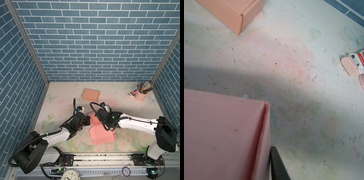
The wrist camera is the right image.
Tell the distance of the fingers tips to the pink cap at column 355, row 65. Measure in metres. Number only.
0.363

